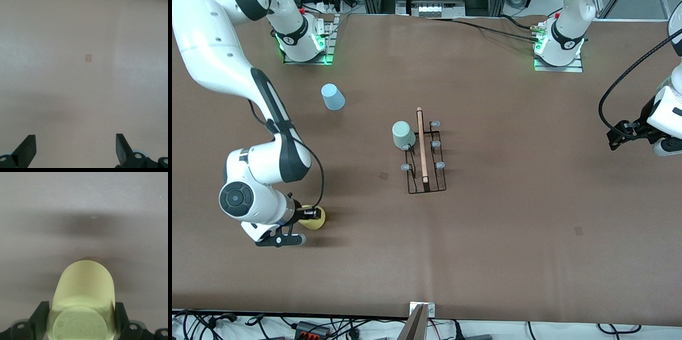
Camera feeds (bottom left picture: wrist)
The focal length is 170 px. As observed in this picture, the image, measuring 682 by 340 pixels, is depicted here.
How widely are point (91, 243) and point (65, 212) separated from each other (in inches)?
2.15

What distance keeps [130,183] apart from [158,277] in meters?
0.139

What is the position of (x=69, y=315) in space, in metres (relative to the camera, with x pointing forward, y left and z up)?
(0.134, 0.011, -0.046)

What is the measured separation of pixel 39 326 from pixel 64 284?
4.4cm

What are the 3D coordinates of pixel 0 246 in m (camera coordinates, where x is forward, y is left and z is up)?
(0.247, 0.119, 0.014)

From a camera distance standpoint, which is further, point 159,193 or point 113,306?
point 159,193

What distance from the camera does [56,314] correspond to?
5.34 inches

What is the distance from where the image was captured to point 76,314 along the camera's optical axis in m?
0.134

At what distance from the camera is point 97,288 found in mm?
153

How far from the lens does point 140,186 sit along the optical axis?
8.43 inches

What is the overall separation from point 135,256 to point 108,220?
6.4cm

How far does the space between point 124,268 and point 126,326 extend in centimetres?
13.6

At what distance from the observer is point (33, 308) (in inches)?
10.56

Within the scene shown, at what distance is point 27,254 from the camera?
248mm

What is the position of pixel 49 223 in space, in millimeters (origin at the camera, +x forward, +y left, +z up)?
(235, 48, 44)

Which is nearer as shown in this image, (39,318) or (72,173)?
(39,318)

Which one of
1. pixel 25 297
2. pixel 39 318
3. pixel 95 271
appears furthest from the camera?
pixel 25 297

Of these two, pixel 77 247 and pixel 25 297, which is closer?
pixel 77 247

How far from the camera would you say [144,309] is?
0.842 ft

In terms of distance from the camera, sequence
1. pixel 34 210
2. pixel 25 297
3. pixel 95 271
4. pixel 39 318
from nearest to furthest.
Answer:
pixel 39 318 → pixel 95 271 → pixel 34 210 → pixel 25 297

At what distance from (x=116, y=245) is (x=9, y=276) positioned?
0.163 meters

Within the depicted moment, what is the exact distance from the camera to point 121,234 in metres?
0.231

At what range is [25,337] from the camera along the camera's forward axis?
0.107 m
